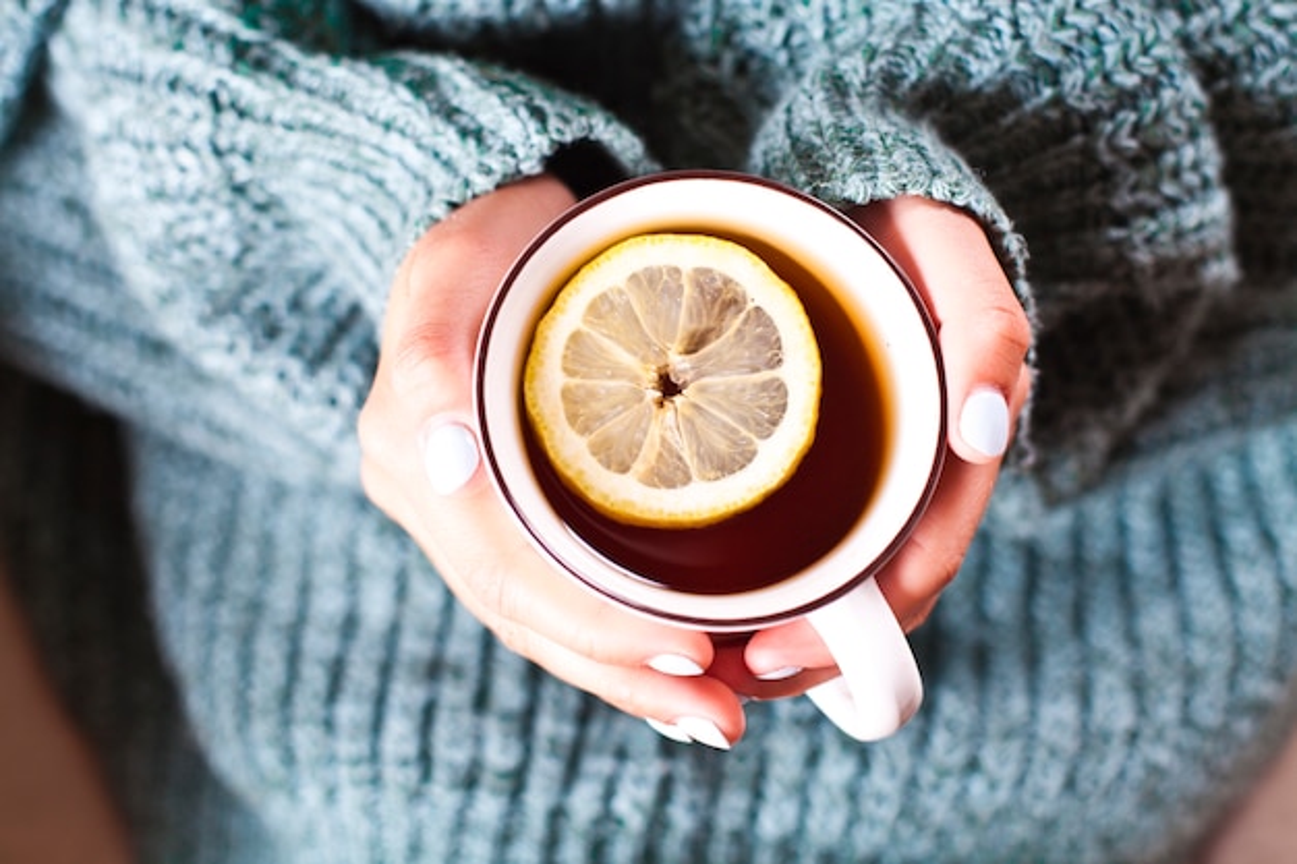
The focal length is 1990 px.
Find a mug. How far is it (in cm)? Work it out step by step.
Position in the image: (823, 487)
Edges: (612, 189), (902, 724)
Size in pixels = √((902 - 612)² + (724 - 189)²) = 609 px
Physical size ≈ 11.6 cm
Distance from the camera = focal length · physical size / size in pixels = 1990 · 11.6 / 609 = 37.9 cm
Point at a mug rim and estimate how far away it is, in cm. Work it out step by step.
Position in the image: (610, 564)
Edges: (510, 266), (887, 560)
Size in pixels = √((887 - 510)² + (560 - 266)²) = 478 px
Physical size ≈ 8.8 cm
Distance from the camera = focal length · physical size / size in pixels = 1990 · 8.8 / 478 = 36.6 cm
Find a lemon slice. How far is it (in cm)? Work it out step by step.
Position in the image: (674, 382)
Edges: (570, 487), (775, 276)
Size in pixels = √((775 - 570)² + (487 - 276)²) = 294 px
Physical size ≈ 5.8 cm
Distance from the camera = focal length · physical size / size in pixels = 1990 · 5.8 / 294 = 39.3 cm
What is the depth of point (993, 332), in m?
0.374
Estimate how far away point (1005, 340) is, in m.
0.375
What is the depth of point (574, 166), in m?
0.438
